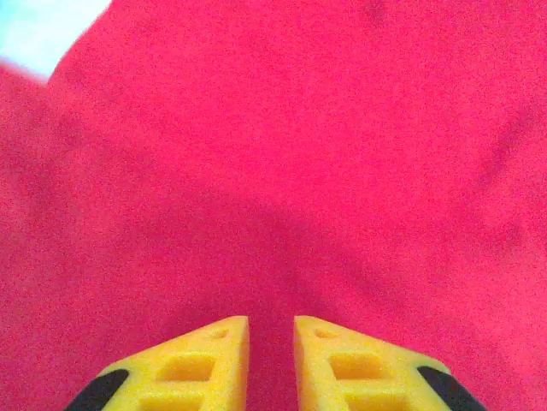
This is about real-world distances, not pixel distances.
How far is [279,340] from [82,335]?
0.195ft

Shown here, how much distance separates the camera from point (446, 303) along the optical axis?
0.120 metres

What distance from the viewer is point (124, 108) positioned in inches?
4.17

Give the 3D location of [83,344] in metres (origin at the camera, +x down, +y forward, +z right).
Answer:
(0.041, 0.098, -0.055)

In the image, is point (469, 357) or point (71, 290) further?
point (469, 357)

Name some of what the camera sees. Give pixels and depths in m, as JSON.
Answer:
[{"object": "red cloth", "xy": [299, 154], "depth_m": 0.114}]

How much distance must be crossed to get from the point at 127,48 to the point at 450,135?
0.382 feet

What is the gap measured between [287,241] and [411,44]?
0.087 metres

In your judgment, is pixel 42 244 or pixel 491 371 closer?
pixel 42 244

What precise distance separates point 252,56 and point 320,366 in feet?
0.316

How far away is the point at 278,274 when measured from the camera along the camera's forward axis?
11.0 centimetres

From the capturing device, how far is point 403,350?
0.070m

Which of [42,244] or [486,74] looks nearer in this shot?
[42,244]

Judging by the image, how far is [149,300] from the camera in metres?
0.102

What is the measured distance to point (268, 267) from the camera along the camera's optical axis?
0.361 ft

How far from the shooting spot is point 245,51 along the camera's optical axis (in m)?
0.113

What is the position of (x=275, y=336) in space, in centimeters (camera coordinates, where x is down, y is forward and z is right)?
(4.2, 10.9, 0.2)

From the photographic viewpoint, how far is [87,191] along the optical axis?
10.3 cm
